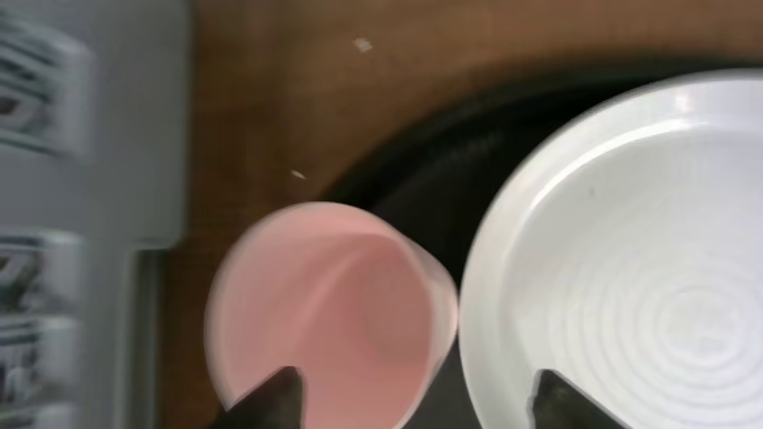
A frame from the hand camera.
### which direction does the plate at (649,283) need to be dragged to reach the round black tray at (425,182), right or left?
Left

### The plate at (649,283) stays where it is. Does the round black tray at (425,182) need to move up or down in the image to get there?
Down

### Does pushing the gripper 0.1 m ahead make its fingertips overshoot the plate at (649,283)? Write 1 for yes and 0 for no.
1

